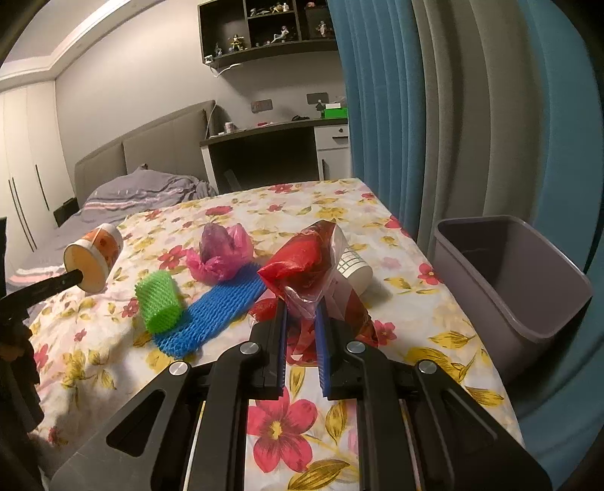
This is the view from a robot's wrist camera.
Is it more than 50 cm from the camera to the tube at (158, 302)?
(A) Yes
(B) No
(B)
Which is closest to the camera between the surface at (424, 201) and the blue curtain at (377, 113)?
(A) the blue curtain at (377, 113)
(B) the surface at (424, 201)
(B)
